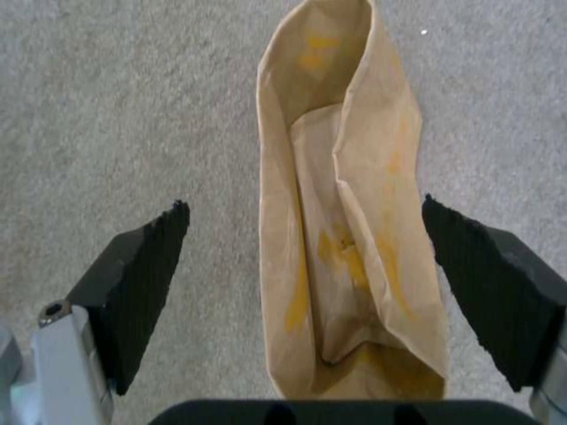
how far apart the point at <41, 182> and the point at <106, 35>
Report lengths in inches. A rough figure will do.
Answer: The distance is about 4 inches.
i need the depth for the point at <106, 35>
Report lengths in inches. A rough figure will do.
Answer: Depth: 9 inches.
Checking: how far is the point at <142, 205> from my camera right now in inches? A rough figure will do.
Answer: The depth is 8 inches.
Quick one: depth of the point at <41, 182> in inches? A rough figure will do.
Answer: Its depth is about 8 inches.
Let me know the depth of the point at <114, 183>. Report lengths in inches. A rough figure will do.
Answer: 8 inches from the camera.
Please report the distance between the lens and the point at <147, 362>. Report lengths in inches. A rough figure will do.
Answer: I'd say 8 inches.
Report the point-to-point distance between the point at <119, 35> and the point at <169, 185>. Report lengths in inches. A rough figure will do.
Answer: 4 inches or so.
